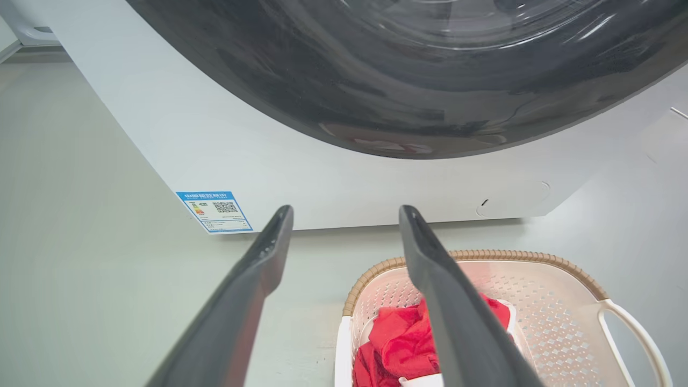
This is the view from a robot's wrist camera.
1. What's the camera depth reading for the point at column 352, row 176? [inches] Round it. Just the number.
13
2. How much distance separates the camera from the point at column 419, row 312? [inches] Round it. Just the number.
13
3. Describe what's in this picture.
A gripper's two fingers point toward a white front-loading washing machine with a dark round door, with a pale laundry basket holding red cloth on the floor in front of it.
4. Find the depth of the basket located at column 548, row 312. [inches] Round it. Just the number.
13
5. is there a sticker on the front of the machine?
Yes, at the lower left.
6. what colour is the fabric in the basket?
The fabric is mostly red.
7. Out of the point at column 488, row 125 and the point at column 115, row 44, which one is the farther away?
point at column 488, row 125
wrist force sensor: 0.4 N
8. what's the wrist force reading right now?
The wrist force sensor reads 0.4 N.
